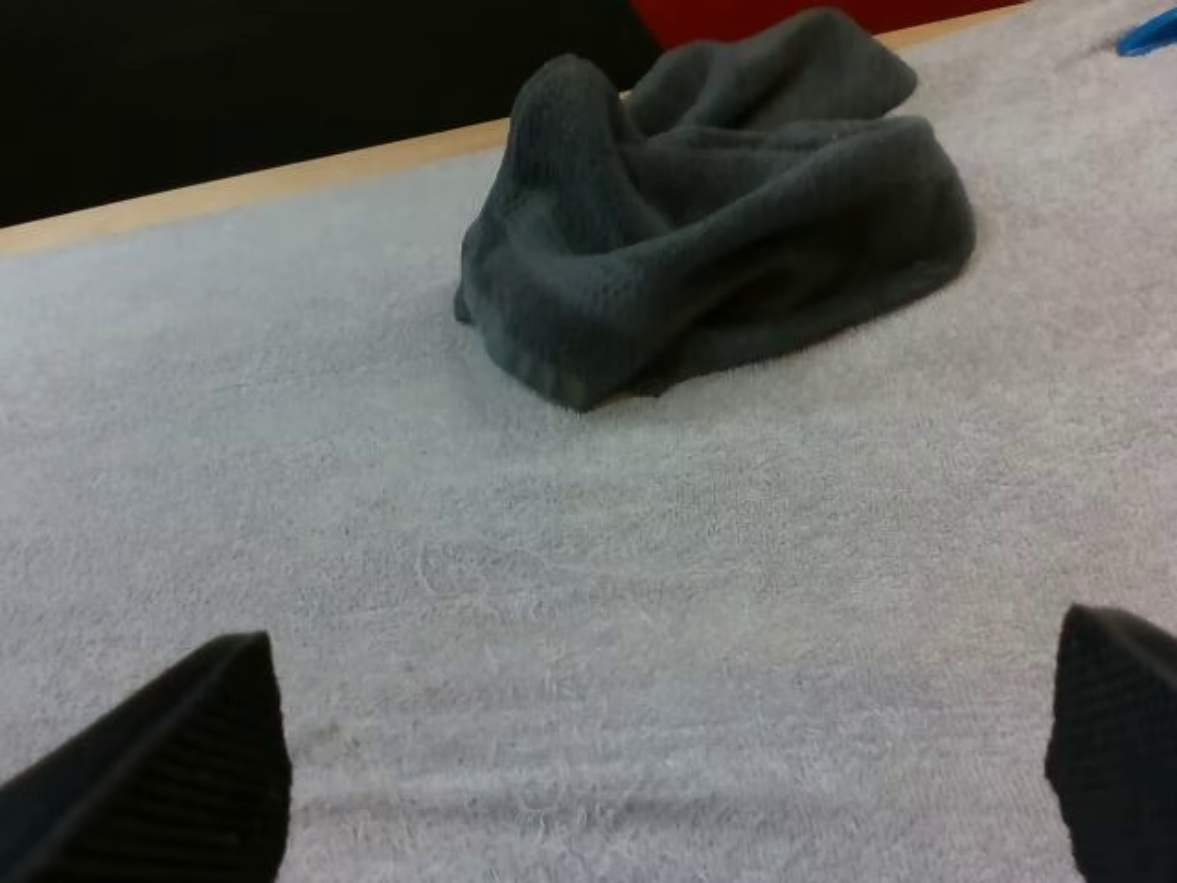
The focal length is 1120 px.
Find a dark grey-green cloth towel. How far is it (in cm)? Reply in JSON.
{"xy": [701, 225], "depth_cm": 46.7}
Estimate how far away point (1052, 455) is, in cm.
40.6
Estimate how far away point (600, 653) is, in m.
0.403
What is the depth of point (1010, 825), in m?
0.318
